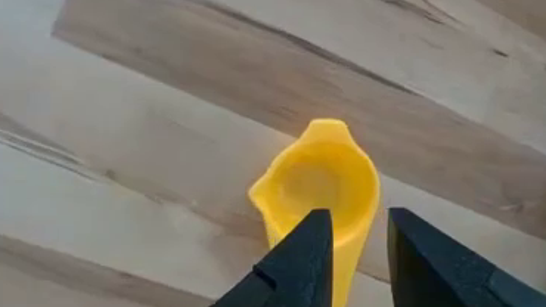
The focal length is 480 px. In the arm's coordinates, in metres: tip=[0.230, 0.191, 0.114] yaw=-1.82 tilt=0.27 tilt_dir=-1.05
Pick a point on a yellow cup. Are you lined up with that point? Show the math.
Yellow cup: pixel (320, 176)
Where the gripper would land: (294, 147)
Gap right in the picture ~ 0.012 m
Gap up in the picture ~ -0.015 m
Picture right, in the arm's axes = (cos(yaw), sin(yaw)) = (cos(-1.82), sin(-1.82)) = (-0.247, -0.969)
Picture up, in the arm's axes = (-sin(yaw), cos(yaw)) = (0.969, -0.247)
Move = gap right * picture right + gap up * picture up = 0.012 * (-0.247, -0.969) + (-0.015) * (0.969, -0.247) = (-0.017, -0.008) m
Goal = tip + move = (0.230, 0.191) + (-0.017, -0.008) = (0.213, 0.183) m
Length of the move = sqrt((-0.017)**2 + (-0.008)**2) = 0.019 m
Lined up (within 0.02 m)? 0.019 < 0.02, so yes
